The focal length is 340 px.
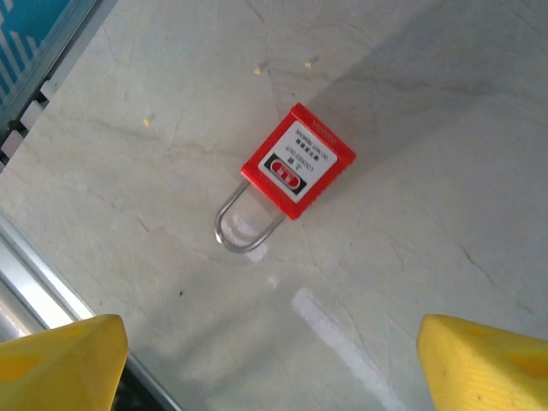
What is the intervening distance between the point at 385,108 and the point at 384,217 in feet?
0.18

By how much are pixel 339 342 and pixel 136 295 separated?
136 millimetres

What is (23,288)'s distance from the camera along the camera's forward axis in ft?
0.82

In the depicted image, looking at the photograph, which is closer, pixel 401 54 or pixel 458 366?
pixel 458 366

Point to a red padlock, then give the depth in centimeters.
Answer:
(297, 162), 16.3 centimeters

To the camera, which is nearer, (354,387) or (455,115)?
(455,115)

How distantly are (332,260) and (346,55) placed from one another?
0.11m

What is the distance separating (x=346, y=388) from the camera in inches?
8.02

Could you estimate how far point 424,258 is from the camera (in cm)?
17.8

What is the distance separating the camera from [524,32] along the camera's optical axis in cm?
15.0

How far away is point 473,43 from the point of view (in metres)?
0.15

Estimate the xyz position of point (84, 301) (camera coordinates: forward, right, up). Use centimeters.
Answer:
(23.9, -13.2, -6.8)

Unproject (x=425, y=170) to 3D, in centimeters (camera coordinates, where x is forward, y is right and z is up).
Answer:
(17.0, 8.0, 1.8)

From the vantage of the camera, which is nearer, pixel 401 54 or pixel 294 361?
pixel 401 54

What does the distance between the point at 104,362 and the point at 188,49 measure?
0.536 feet

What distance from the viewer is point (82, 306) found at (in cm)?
24.0

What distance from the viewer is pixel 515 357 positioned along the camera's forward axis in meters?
0.07

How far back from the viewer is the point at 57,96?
0.21 meters
